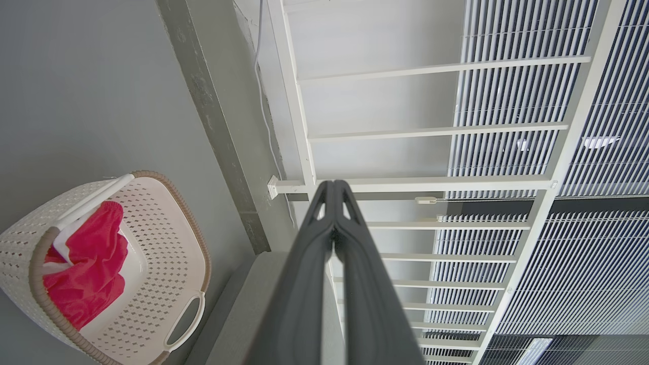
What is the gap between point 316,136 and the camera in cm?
86.1

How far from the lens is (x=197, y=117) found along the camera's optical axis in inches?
27.47

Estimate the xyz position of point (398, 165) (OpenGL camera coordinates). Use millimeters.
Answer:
(341, 42, -1138)

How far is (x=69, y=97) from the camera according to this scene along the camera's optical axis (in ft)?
1.28

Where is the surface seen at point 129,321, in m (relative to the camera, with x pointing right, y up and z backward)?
(-0.352, -0.266, -0.431)

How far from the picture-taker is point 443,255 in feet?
3.50

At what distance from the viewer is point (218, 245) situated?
769 millimetres

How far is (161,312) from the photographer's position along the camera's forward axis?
44.6 cm

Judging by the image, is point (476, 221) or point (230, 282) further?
point (476, 221)

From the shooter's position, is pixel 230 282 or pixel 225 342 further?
pixel 230 282

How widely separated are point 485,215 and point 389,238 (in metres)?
0.43

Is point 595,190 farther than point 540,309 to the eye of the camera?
No

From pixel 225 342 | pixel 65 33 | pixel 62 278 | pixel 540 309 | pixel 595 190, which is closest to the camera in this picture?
pixel 62 278

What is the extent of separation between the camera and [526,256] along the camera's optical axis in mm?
953

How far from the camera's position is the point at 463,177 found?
85.9cm

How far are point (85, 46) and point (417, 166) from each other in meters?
1.12

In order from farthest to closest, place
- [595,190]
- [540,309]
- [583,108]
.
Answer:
1. [540,309]
2. [595,190]
3. [583,108]

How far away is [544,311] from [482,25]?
4.805 feet

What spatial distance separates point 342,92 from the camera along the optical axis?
1.01 metres

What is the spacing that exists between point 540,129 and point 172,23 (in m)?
1.04

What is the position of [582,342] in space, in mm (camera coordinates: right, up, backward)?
(1514, -994, -1347)

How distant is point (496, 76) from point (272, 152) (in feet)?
2.60

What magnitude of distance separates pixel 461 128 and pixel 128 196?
2.781 feet
